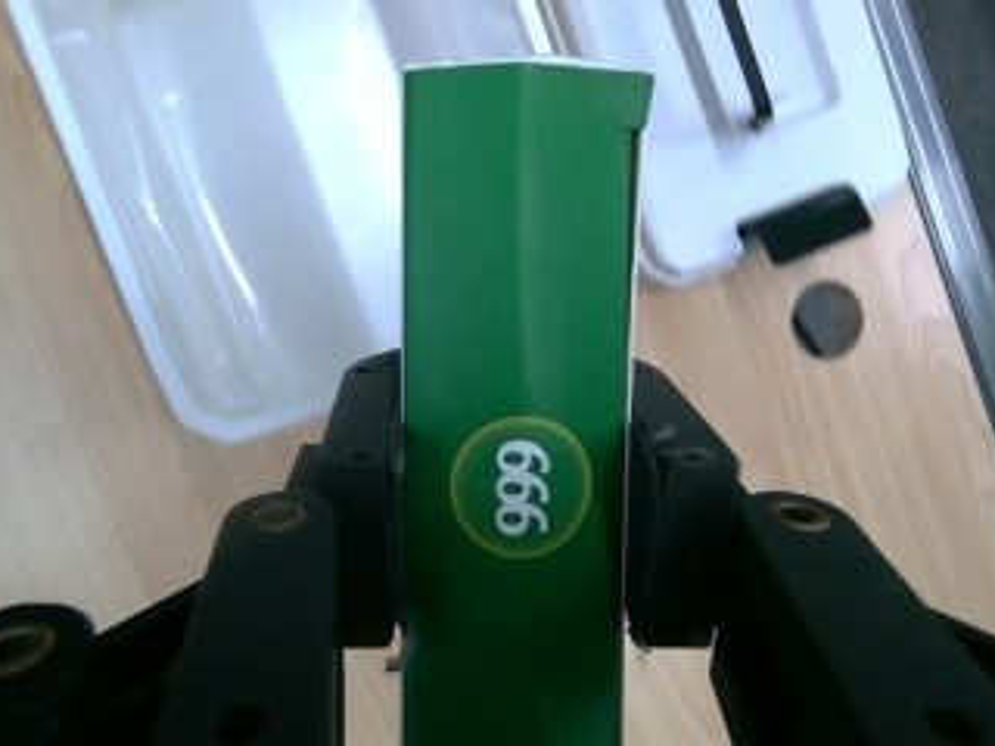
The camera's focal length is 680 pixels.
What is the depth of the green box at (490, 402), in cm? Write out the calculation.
Real size ≈ 2.8 cm
Opposite edges: (405, 402), (626, 402)
Size in the image = 626 − 405 = 221 px
Distance from the camera = focal length × real size ÷ size in the image = 680 × 2.8 ÷ 221 = 8.6 cm
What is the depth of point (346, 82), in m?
0.367
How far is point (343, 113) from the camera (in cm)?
36.7
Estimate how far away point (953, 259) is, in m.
1.139
